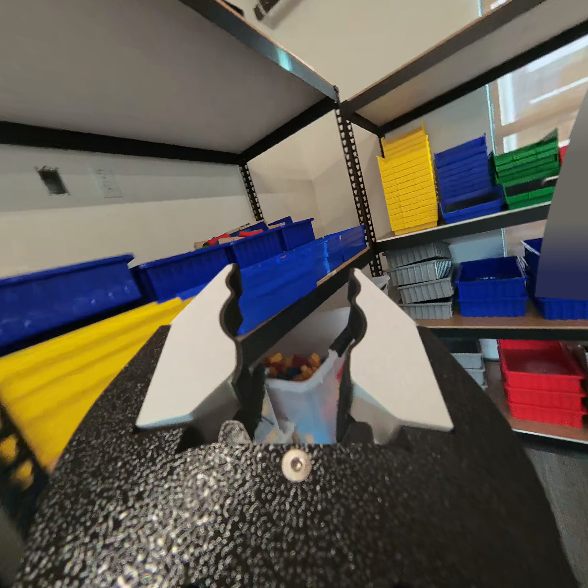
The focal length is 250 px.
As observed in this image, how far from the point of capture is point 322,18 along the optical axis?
161.4cm

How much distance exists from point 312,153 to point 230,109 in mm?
1241

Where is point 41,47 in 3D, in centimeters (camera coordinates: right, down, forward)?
(-49.7, -48.6, 48.5)

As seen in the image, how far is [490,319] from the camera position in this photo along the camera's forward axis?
3.928 ft

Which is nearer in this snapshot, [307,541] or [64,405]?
[307,541]

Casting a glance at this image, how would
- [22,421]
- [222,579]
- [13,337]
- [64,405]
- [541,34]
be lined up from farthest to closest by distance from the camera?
[541,34]
[13,337]
[64,405]
[22,421]
[222,579]

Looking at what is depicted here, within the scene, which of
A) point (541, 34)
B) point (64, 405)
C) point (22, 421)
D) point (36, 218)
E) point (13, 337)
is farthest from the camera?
point (541, 34)

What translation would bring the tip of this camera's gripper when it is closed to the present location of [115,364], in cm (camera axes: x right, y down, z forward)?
(-22.5, 10.4, 15.9)

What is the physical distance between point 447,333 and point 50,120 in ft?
5.626

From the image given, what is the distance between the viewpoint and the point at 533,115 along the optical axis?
50.07 inches

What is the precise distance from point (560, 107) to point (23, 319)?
2.162m

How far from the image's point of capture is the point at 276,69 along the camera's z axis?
737 mm

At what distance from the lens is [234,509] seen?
44 millimetres

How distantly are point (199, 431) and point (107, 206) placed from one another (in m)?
1.097

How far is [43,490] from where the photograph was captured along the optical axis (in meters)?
0.247

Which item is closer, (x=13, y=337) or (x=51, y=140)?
(x=13, y=337)

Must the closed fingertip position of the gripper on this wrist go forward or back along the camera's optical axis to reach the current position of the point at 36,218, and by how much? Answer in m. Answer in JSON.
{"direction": "forward", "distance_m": 0.583}

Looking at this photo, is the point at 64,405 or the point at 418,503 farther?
the point at 64,405

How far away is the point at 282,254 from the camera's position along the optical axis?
3.174 ft

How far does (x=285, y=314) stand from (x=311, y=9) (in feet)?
7.229

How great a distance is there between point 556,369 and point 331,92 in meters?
1.690

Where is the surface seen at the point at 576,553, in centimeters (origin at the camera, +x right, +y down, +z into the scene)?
(98.0, 90.2, 85.7)

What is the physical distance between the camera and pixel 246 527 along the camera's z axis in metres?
0.042

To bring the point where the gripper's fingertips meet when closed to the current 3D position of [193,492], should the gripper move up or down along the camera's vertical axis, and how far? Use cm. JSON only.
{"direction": "down", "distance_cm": 5.2}

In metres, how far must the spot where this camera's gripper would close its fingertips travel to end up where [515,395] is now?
1.648

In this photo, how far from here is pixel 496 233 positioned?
4.926ft

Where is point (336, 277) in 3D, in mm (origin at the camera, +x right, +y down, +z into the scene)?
(142, -54, 829)
